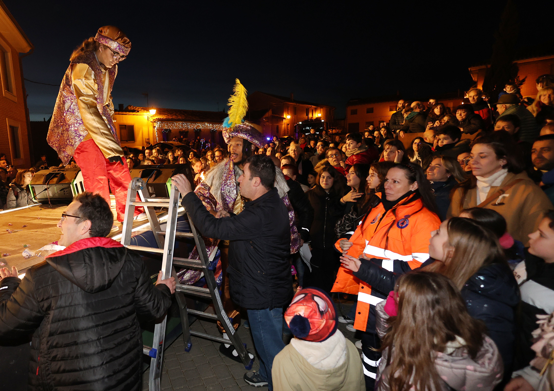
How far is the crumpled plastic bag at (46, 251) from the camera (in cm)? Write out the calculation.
Edge pixels: (22, 255), (65, 246)
Physical size ≈ 38.6 cm
Apparent size = √((65 - 22)² + (255 - 246)²) = 44 px
Focal length ≈ 310 px
Distance from the camera = focal length · physical size / apparent size = 310 · 38.6 / 44 = 272.0 cm
